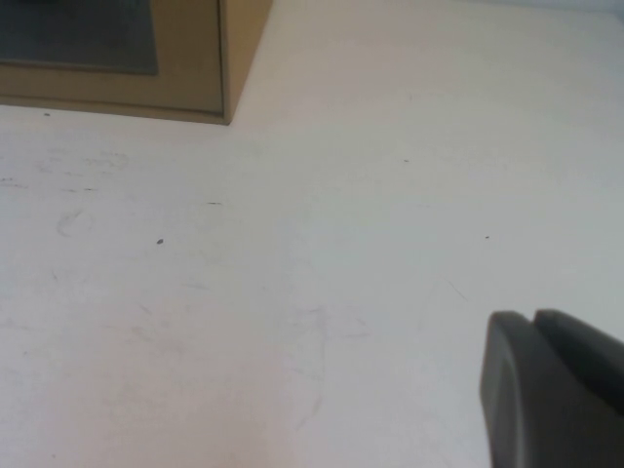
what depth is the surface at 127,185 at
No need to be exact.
That's 0.38 m.
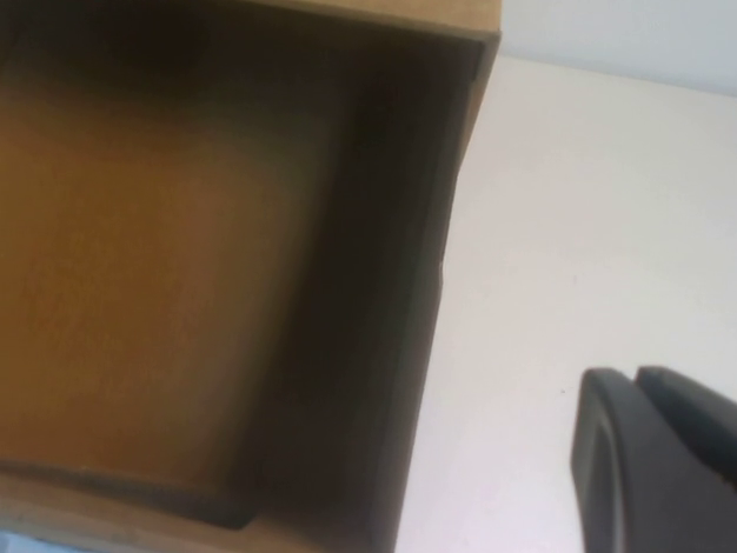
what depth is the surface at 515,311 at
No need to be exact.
That's 0.55 m.
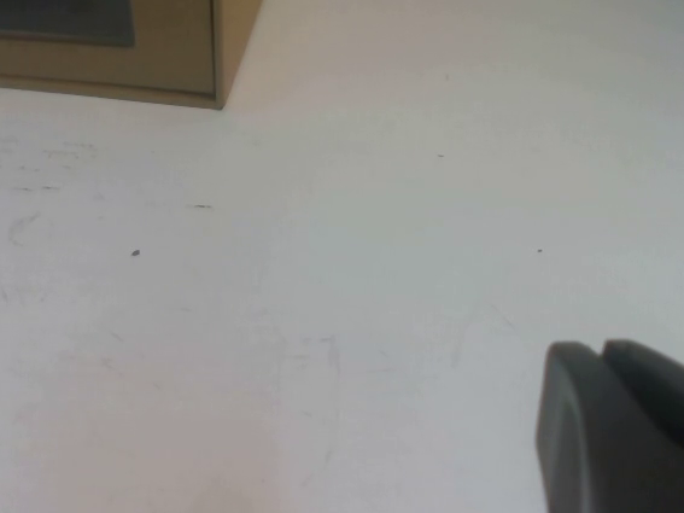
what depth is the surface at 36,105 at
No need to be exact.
That's 0.43 m.
